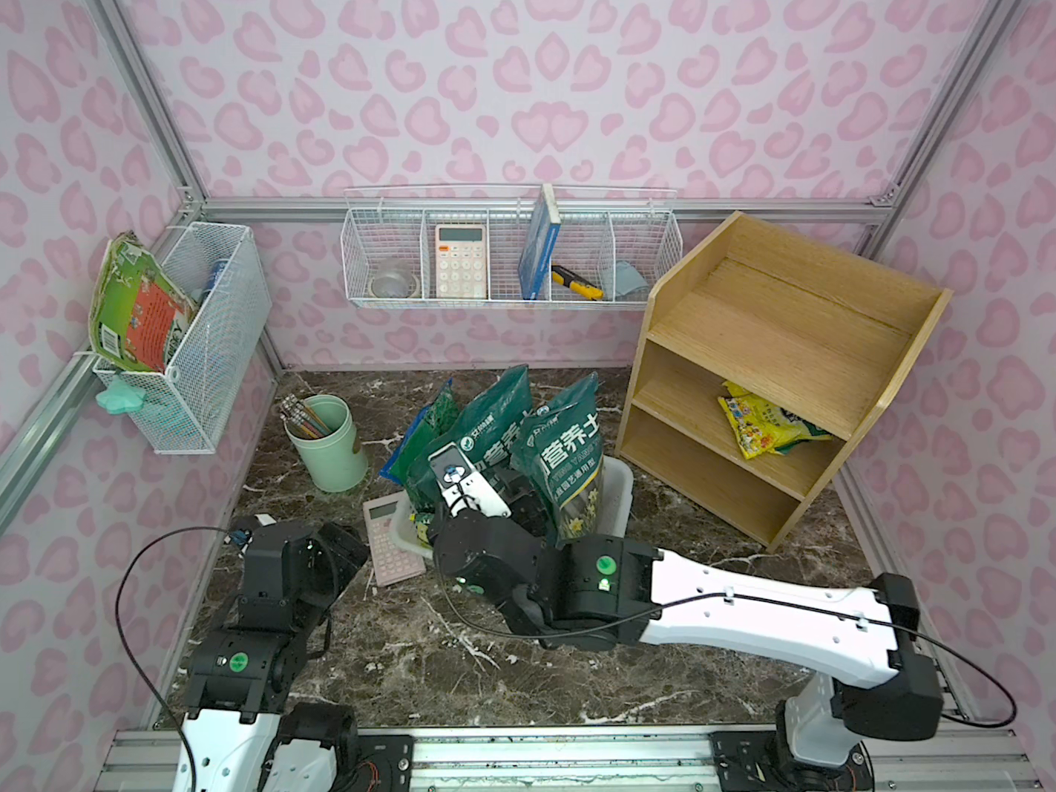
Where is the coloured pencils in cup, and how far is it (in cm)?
(304, 422), 93.3 cm
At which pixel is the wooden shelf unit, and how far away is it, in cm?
(766, 357), 79.5 cm
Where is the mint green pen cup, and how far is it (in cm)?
(335, 461), 98.0 cm
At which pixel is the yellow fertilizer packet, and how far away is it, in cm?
(761, 427), 86.4 cm
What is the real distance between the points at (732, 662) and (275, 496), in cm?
82.2
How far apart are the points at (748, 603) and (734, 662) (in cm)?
49.8
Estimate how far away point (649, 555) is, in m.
0.446
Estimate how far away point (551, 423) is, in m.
0.773
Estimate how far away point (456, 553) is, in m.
0.435
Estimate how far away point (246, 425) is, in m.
1.167
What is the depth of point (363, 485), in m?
1.039
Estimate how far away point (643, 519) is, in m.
0.990
